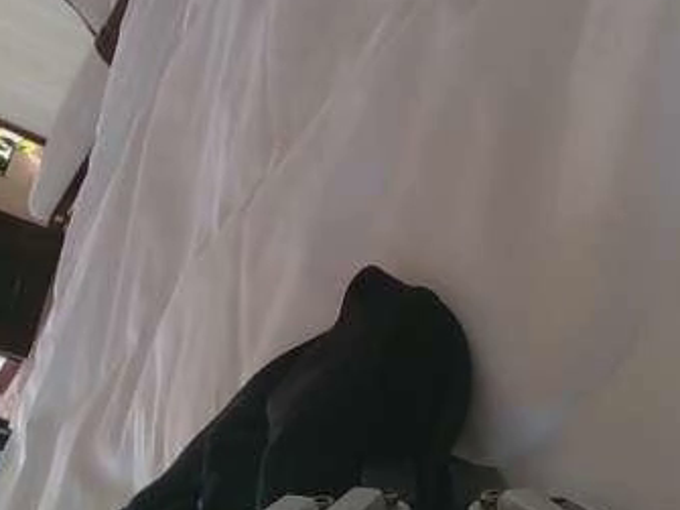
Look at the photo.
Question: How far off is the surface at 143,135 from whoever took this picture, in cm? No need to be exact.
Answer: Relative to the camera, the surface at 143,135 sits at a depth of 69 cm.

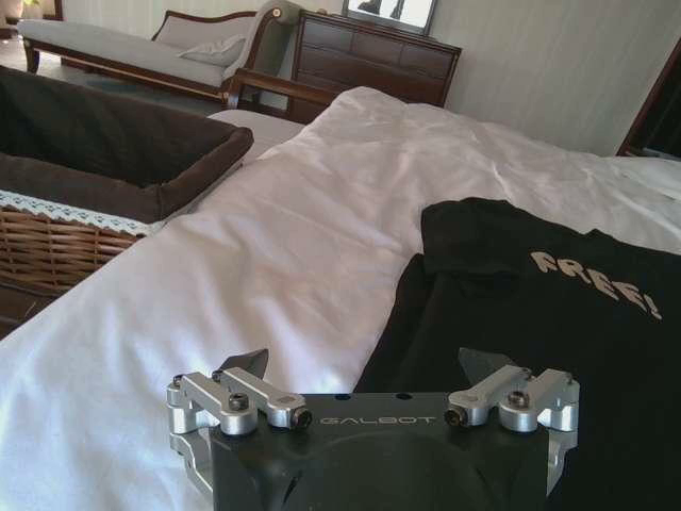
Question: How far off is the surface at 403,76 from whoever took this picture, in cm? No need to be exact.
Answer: Relative to the camera, the surface at 403,76 sits at a depth of 290 cm.

